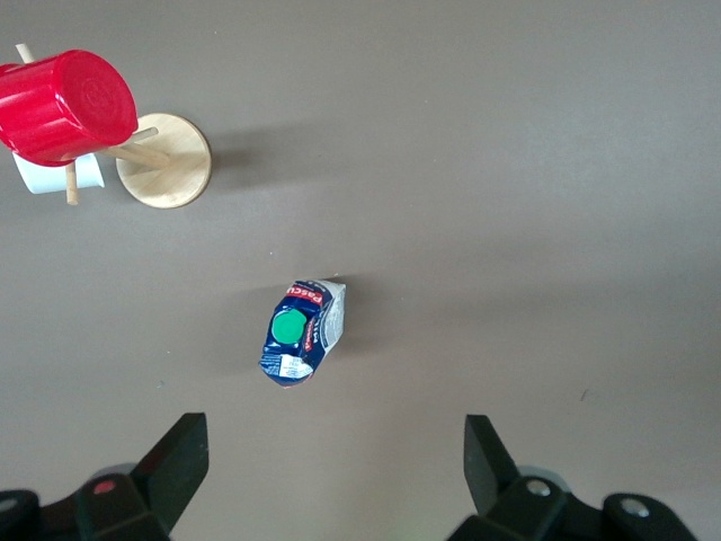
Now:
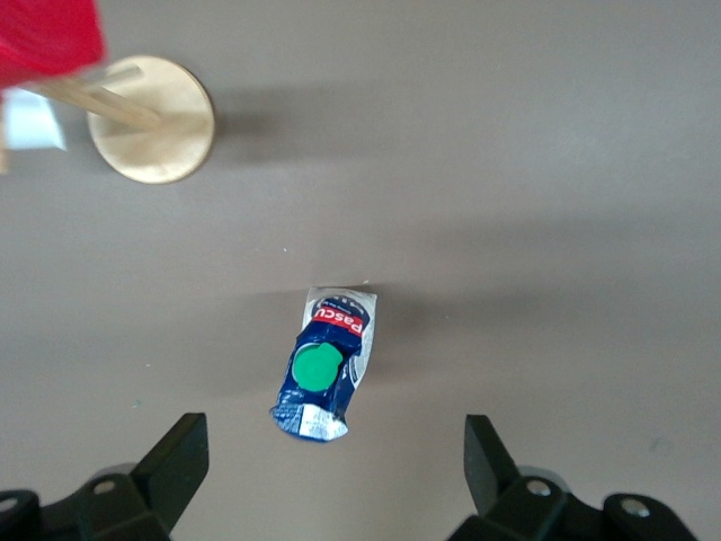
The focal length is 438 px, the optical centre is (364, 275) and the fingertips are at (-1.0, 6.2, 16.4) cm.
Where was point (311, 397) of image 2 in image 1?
[286, 349]
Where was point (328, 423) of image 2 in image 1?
[298, 365]
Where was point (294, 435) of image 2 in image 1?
[276, 377]
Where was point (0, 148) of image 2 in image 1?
[71, 188]
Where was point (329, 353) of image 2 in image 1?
[297, 316]
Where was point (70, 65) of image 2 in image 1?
[120, 139]
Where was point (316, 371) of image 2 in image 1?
[288, 329]
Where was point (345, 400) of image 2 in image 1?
[316, 358]
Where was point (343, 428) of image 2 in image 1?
[309, 369]
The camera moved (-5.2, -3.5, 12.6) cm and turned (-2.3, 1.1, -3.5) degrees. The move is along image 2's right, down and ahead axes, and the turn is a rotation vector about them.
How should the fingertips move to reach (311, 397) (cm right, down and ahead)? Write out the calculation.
Same point in image 1: (286, 349)
Lens distortion: small
Corrected for the turn = (286, 349) rotated by (2.3, -1.1, 3.5) degrees = (274, 326)
Disparity in y = 326 - 397 = -71 px
Pixels from centre = 326 - 275 = 51 px
Depth = (focal length · move down - pixels from centre · move ahead) / disparity = (438 · (-3.5) - 51 · 12.6) / (-71) = (-1533 - 642.6) / (-71) = -2175.6 / (-71) = 30.6 cm
Right of the camera = (x - centre x) · depth / focal length = (311 - 364) · 30.6 / 438 = -3.7 cm
Down from the camera = (y - centre y) · depth / focal length = (397 - 275) · 30.6 / 438 = 8.5 cm
Offset = (right, down, depth) - fingertips = (-3.7, 8.5, 30.6) - (-1.0, 6.2, 16.4) = (-2.7, 2.3, 14.2) cm
Between the fingers? no
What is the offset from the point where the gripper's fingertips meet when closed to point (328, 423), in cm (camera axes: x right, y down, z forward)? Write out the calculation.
Same point in image 1: (298, 365)
Lens distortion: small
Corrected for the turn = (298, 365) rotated by (2.3, -1.1, 3.5) degrees = (285, 343)
Disparity in y = 343 - 423 = -80 px
Pixels from centre = 343 - 275 = 68 px
Depth = (focal length · move down - pixels from centre · move ahead) / disparity = (438 · (-3.5) - 68 · 12.6) / (-80) = (-1533 - 856.8) / (-80) = -2389.8 / (-80) = 29.9 cm
Right of the camera = (x - centre x) · depth / focal length = (328 - 364) · 29.9 / 438 = -2.5 cm
Down from the camera = (y - centre y) · depth / focal length = (423 - 275) · 29.9 / 438 = 10.1 cm
Offset = (right, down, depth) - fingertips = (-2.5, 10.1, 29.9) - (-1.0, 6.2, 16.4) = (-1.5, 3.9, 13.5) cm
Between the fingers? no
